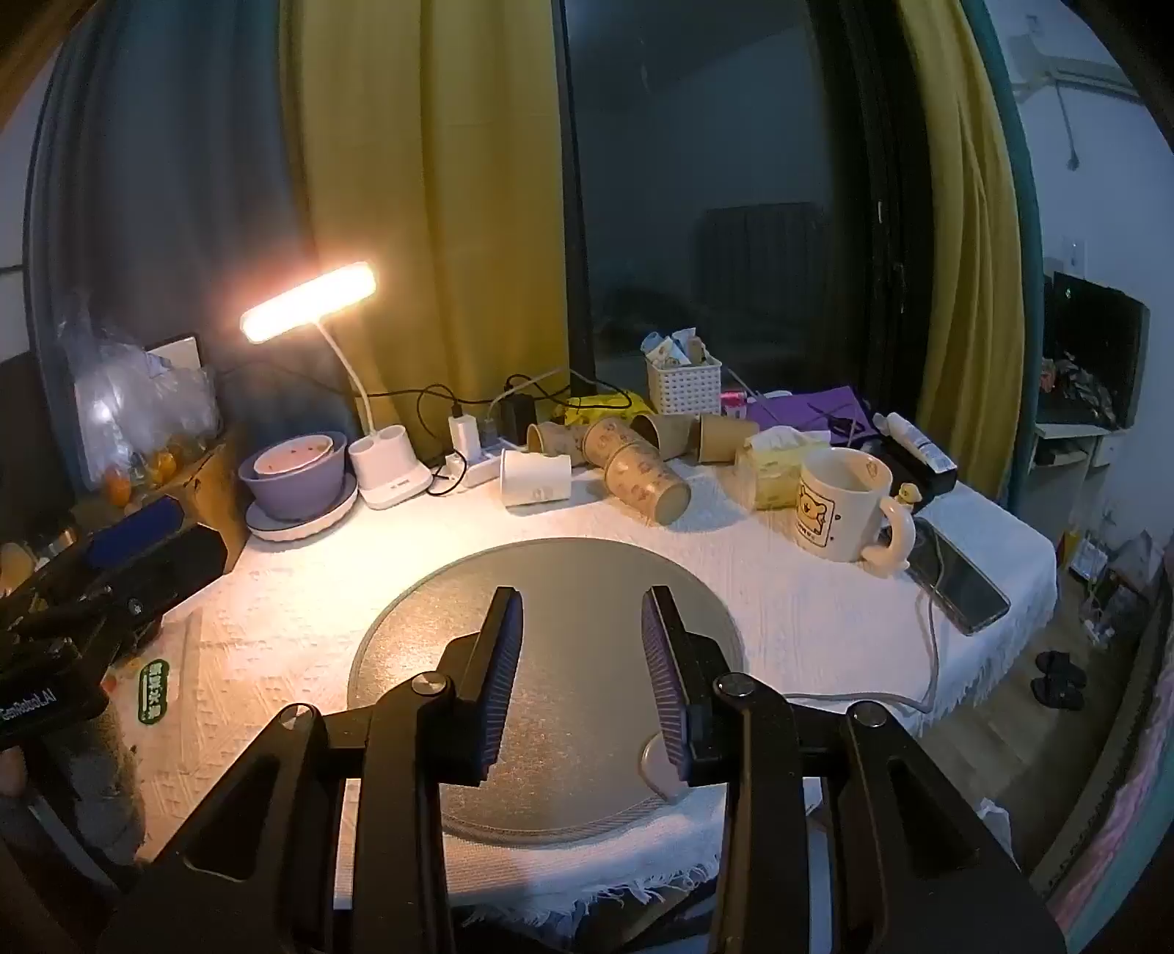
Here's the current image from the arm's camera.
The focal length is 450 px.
<question>If crop_x is updated from the tissue pack's center x to the phone's center x, does the crop move toward the left or right?</question>
<answer>right</answer>
<question>To slide the bear mug toward the centre of the photo, which side of it should you push on, right or left?</question>
<answer>right</answer>
<question>Suppose you skip the phone except when it is nearer the camera than the tissue pack. Do you skip the phone?</question>
<answer>no</answer>
<question>If this scene were split into depth-ordered layers for compositing, would the layer for the phone sit below the layer for the tissue pack?</question>
<answer>no</answer>
<question>In this photo, which edge of the bear mug faces toward the white cup: right or left?</question>
<answer>left</answer>
<question>If columns are counted from the image's left edge, is the phone's column number minus the white cup's negative or positive?</question>
<answer>positive</answer>
